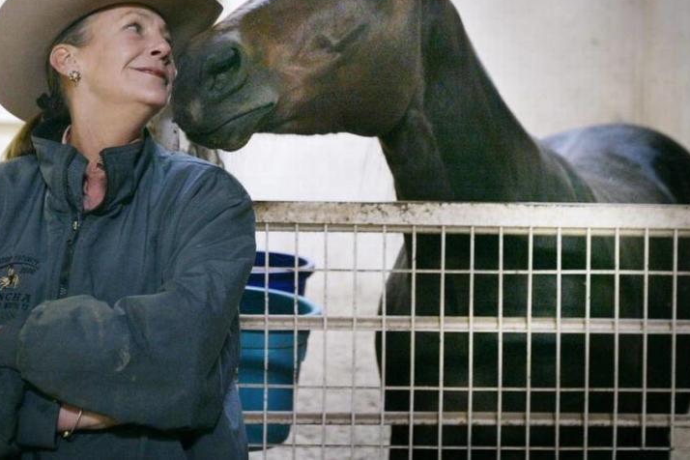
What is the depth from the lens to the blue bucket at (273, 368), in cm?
183.5
